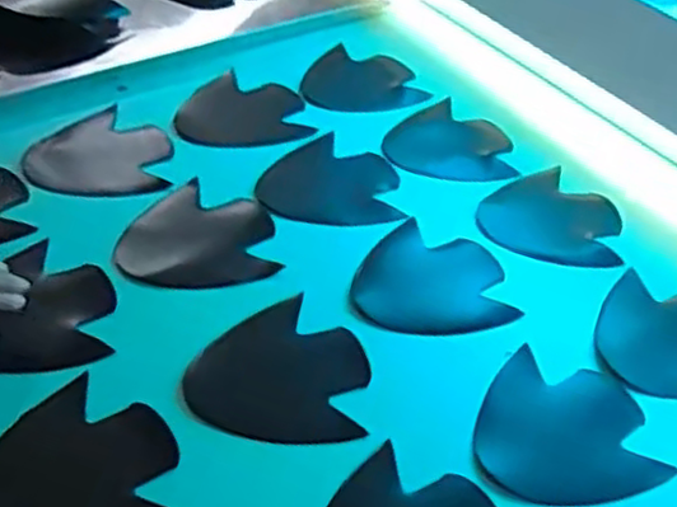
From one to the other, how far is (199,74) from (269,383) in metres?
0.633

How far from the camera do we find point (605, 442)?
0.813m

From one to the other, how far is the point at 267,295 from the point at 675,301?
1.568 feet

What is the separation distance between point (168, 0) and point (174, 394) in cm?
84.5

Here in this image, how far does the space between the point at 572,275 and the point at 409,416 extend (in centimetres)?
30.4

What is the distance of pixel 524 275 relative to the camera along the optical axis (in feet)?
3.255

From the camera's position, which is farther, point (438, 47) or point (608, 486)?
point (438, 47)

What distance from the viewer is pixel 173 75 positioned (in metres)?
1.314

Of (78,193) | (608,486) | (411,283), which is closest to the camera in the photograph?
(608,486)

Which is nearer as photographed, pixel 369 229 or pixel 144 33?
pixel 369 229

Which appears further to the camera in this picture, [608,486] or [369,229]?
[369,229]

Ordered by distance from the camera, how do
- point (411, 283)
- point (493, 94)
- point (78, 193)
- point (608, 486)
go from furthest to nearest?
point (493, 94) → point (78, 193) → point (411, 283) → point (608, 486)

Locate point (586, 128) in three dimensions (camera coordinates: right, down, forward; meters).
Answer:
(0.394, -0.199, 1.314)

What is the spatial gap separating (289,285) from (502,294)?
0.247m

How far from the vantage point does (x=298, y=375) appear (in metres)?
0.874

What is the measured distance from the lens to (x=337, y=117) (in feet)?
4.100

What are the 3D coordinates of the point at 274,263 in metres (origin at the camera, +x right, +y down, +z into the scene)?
(-0.074, 0.012, 0.986)

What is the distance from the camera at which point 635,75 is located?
1.538 metres

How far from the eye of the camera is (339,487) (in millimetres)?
770

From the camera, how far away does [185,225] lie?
41.45 inches

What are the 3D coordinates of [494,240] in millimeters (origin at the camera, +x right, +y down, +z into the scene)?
(196, -16, 1043)

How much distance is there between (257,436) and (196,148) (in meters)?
0.485

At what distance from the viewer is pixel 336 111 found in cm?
127.9
